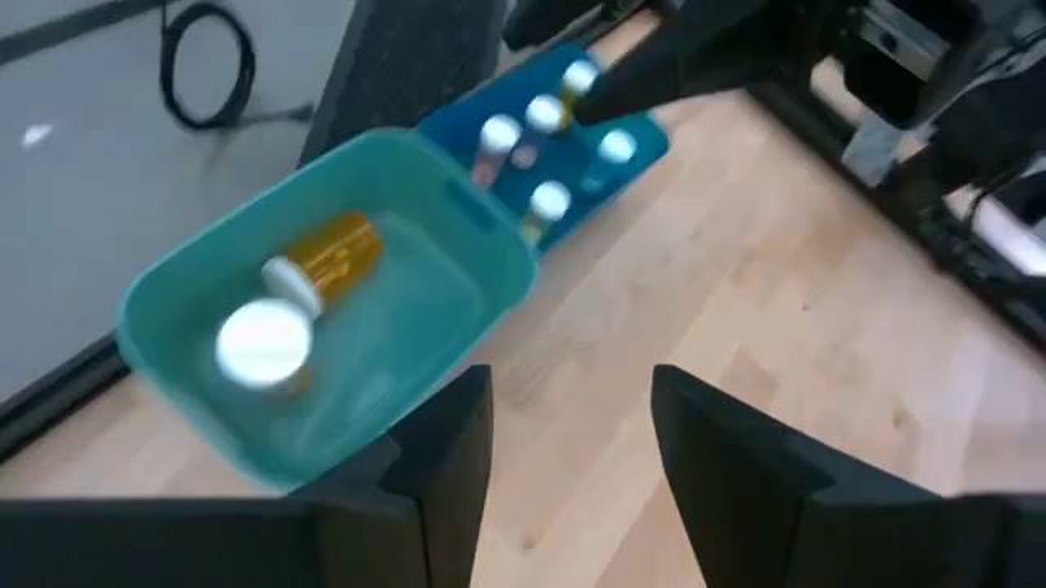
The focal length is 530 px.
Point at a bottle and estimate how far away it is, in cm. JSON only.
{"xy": [311, 276], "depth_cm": 33.3}
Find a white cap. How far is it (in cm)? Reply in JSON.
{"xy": [263, 348], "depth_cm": 27.3}
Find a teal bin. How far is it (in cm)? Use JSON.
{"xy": [401, 332], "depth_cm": 36.9}
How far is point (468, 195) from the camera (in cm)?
34.8
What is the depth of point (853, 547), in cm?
5.0
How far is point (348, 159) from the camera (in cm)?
32.9
